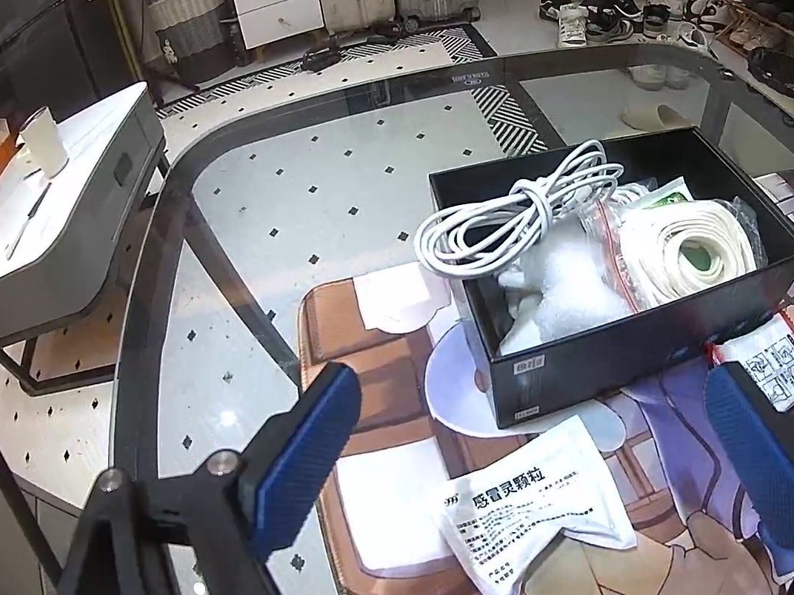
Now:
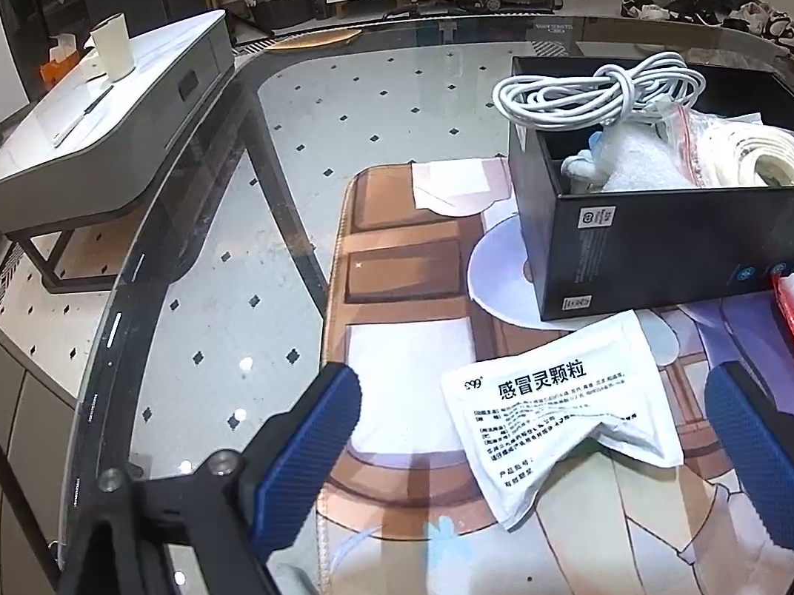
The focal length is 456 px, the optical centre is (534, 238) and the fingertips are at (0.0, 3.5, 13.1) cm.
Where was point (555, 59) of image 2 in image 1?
[471, 171]
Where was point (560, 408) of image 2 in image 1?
[528, 512]
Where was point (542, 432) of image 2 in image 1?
[516, 538]
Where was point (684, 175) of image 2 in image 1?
[610, 281]
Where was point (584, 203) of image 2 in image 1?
[516, 359]
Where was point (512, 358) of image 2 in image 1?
[479, 472]
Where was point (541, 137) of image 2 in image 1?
[467, 282]
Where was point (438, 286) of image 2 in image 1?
[402, 409]
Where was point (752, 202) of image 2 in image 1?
[673, 310]
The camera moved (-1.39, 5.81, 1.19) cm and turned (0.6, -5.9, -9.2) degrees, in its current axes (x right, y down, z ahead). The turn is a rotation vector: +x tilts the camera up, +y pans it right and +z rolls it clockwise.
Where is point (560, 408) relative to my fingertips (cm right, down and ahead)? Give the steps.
Same point in image 1: (528, 512)
Lens distortion: too large to triangulate
Estimated depth ≈ 16.3 cm
Right of the camera ≈ 1.0 cm
Down from the camera ≈ 6.4 cm
Offset = (right, down, depth) - fingertips = (1.0, 6.4, 16.3) - (0.0, 3.5, 13.1) = (1.0, 2.9, 3.2) cm
Would the fingertips close on that exact spot? no
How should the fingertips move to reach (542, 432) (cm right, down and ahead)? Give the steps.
Same point in image 1: (516, 538)
Lens distortion: too large to triangulate
Estimated depth ≈ 14.9 cm
Right of the camera ≈ 0.3 cm
Down from the camera ≈ 6.8 cm
Offset = (right, down, depth) - fingertips = (0.3, 6.8, 14.9) - (0.0, 3.5, 13.1) = (0.3, 3.3, 1.8) cm
Would the fingertips close on that exact spot? no
